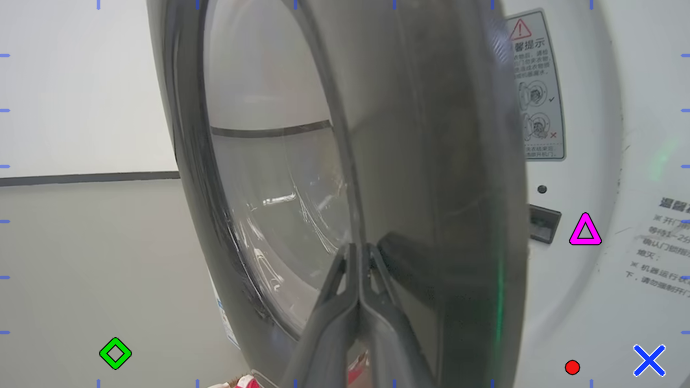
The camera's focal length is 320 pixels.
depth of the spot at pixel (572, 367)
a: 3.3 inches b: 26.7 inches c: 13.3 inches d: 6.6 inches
d
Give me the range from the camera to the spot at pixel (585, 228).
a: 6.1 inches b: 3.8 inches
a
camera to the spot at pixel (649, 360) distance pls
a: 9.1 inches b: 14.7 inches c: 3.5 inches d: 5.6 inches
d
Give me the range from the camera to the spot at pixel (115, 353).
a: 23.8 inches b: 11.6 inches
a
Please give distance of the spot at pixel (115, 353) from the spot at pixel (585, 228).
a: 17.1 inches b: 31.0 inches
b
